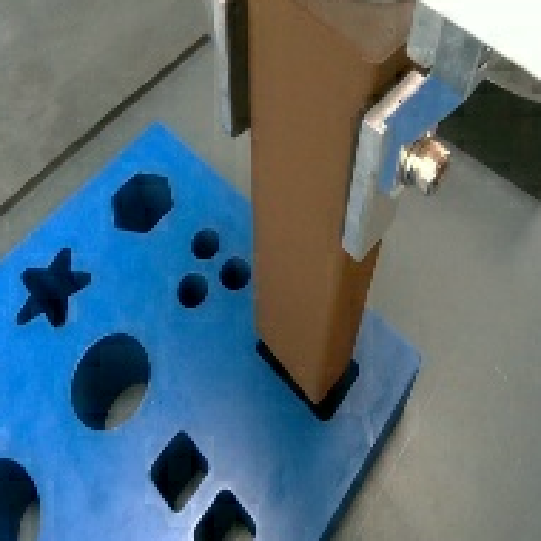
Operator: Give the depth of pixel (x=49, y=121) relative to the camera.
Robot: Roughly 38.4 cm from the viewpoint.
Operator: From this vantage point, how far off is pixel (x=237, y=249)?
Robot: Maybe 27.9 cm.
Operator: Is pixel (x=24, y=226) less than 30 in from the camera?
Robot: yep
